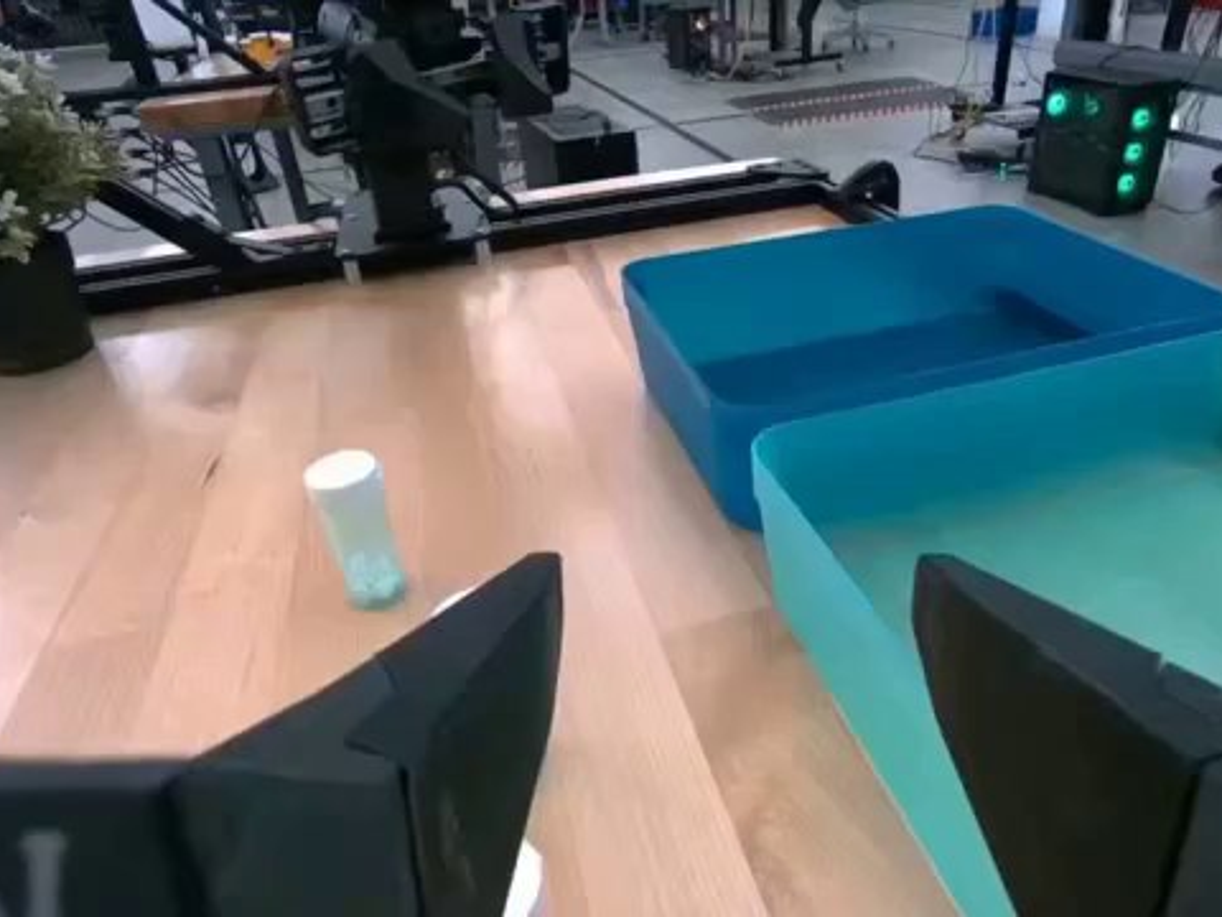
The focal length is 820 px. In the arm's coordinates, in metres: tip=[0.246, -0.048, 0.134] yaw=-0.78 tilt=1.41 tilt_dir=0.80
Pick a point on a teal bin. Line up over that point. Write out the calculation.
Teal bin: pixel (1179, 533)
Spot straight below the gripper: below the picture
Offset right in the picture ≈ 0.191 m
Offset up in the picture ≈ 0.189 m
Picture right, in the arm's axes = (cos(yaw), sin(yaw)) = (cos(-0.78), sin(-0.78)) = (0.711, -0.703)
Picture up, in the arm's axes = (-sin(yaw), cos(yaw)) = (0.703, 0.711)
Move = offset right · picture right + offset up · picture up = 0.191 · (0.711, -0.703) + 0.189 · (0.703, 0.711) = (0.269, 0.000) m
New position = tip + move = (0.246, -0.048) + (0.269, 0.000) = (0.515, -0.048) m
Length of the move = √(0.269² + 0.000²) = 0.269 m
Lined up to begin with (within 0.02 m)? 0.269 ≥ 0.02, so no
